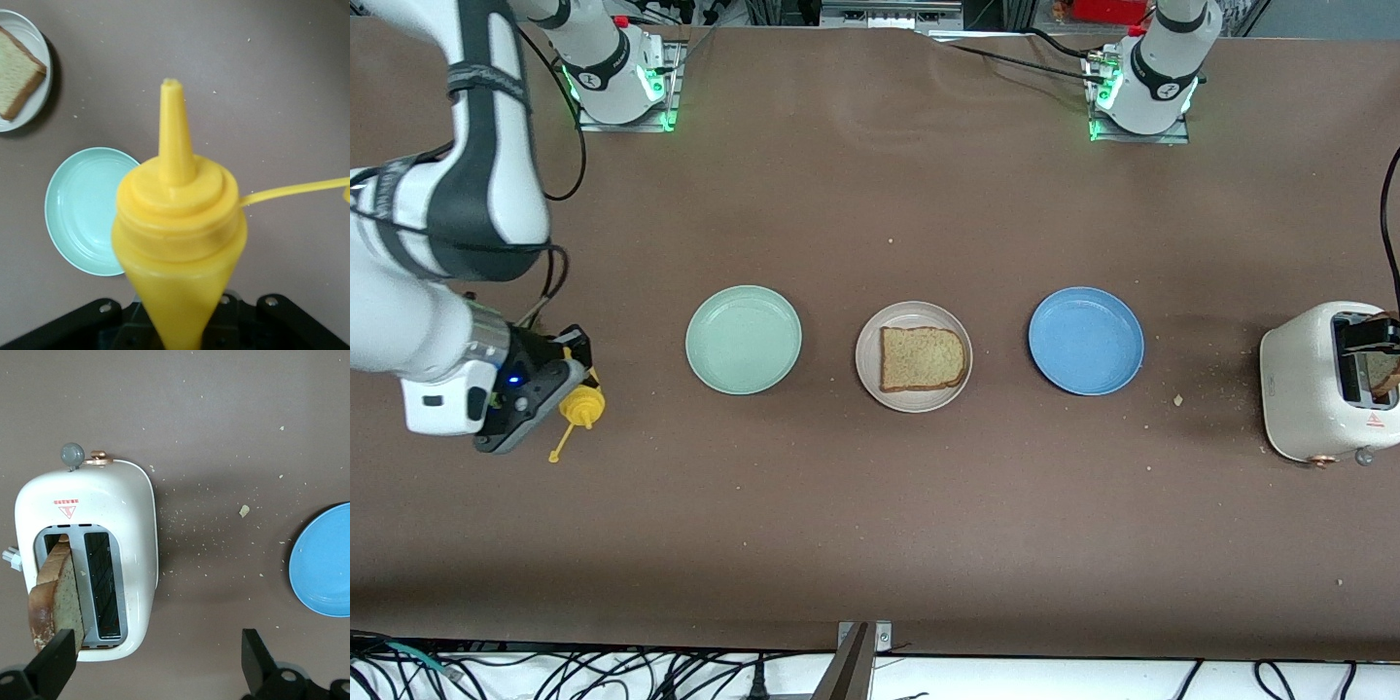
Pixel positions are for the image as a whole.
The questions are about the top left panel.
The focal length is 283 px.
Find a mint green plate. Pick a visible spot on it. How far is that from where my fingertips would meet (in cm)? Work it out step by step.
Where the fingertips would meet: at (188, 278), depth ≈ 16.4 cm
Mint green plate: at (81, 211), depth ≈ 46.1 cm
Forward = object depth - fingertip depth = 46.1 - 16.4 = 29.7 cm
Right of the fingertips ≈ -19.5 cm
Down from the fingertips ≈ -0.1 cm
Straight-line distance = √(forward² + right² + down²) = √(29.7² + (-19.5)² + (-0.1)²) = 35.5 cm
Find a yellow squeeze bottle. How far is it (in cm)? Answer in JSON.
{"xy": [178, 219], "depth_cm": 9.0}
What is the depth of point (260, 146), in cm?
40.5
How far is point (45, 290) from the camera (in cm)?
49.0
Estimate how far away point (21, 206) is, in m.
0.49
